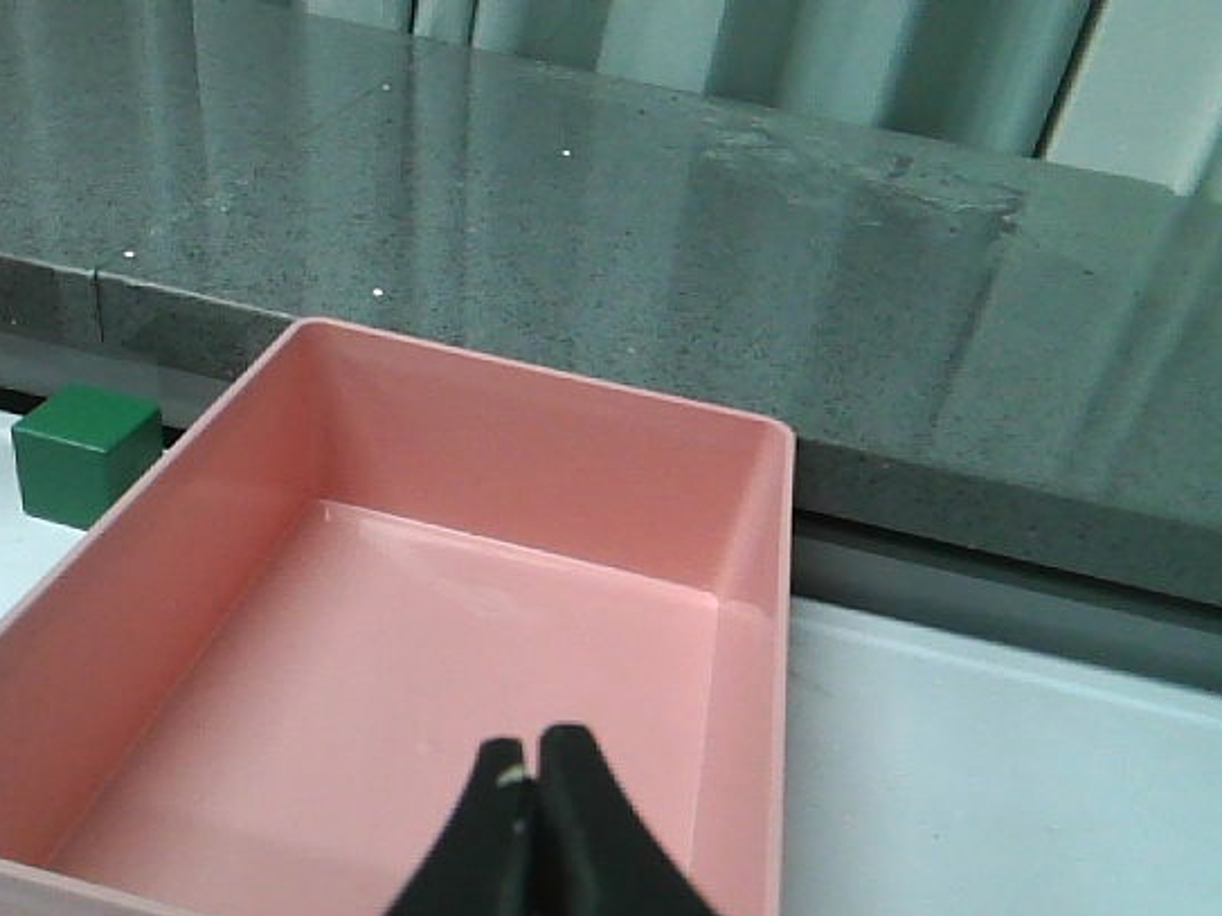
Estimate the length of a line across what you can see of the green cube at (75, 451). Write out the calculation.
Physical size ≈ 7.4 cm
Edge pixels: (22, 505), (132, 396)
Size in pixels = sqrt((132 - 22)^2 + (505 - 396)^2) = 155 px
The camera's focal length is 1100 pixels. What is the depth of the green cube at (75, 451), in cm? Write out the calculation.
Depth = focal length * physical size / size in pixels = 1100 * 7.4 / 155 = 52.5 cm
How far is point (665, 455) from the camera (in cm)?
51.7
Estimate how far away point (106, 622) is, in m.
0.39
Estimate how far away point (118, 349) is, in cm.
57.6
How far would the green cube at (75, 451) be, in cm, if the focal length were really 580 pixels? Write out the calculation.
Depth = focal length * physical size / size in pixels = 580 * 7.4 / 155 = 27.7 cm
